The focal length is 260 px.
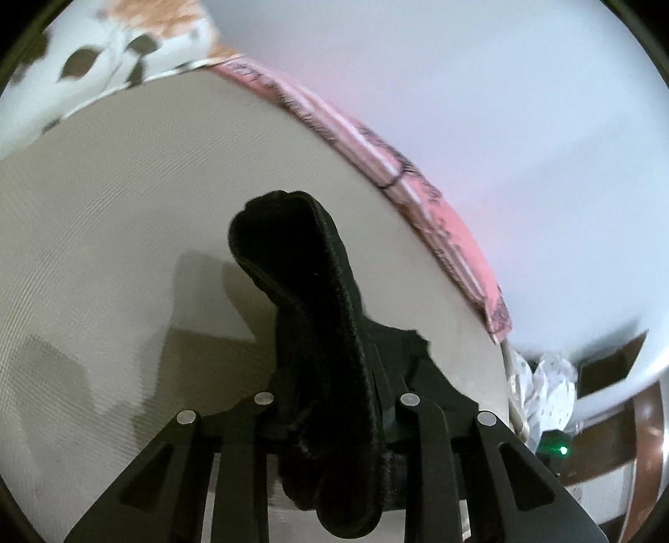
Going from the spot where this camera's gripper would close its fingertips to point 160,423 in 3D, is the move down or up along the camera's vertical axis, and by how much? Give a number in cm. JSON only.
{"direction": "down", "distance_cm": 5.6}

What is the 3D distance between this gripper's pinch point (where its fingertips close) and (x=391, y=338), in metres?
0.191

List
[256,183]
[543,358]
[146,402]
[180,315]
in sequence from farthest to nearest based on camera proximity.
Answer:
[543,358]
[256,183]
[180,315]
[146,402]

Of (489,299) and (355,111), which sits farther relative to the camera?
(489,299)

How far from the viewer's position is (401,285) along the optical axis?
391mm

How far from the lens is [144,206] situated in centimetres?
16.1

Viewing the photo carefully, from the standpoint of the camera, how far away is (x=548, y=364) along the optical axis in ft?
3.252

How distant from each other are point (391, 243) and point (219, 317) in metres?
0.314

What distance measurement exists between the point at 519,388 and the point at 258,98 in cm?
135.8

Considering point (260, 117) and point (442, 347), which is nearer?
point (260, 117)

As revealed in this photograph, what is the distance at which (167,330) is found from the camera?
0.488ft

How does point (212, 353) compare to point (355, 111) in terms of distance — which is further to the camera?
point (355, 111)

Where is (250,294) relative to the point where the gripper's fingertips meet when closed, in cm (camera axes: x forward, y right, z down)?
(7.7, -7.1, -2.5)

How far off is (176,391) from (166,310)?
57 mm

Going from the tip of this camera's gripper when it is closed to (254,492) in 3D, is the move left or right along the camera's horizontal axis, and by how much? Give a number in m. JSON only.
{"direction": "left", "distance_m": 0.018}

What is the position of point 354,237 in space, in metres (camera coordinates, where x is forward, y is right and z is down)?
(0.347, 0.026, -0.062)

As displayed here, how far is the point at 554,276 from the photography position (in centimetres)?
69.3

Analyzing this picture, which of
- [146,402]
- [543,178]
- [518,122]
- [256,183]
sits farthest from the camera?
[543,178]

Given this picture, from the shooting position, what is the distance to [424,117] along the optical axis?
0.482m

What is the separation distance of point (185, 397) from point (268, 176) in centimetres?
24.3

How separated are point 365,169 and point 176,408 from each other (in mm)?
441

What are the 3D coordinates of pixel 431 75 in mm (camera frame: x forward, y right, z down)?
(402, 210, -454)

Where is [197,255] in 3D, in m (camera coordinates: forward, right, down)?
(0.185, -0.110, -0.022)

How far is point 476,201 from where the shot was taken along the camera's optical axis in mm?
601

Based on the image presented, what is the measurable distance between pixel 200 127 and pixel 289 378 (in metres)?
0.291

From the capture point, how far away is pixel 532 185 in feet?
1.688

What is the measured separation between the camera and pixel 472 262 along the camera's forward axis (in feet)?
1.737
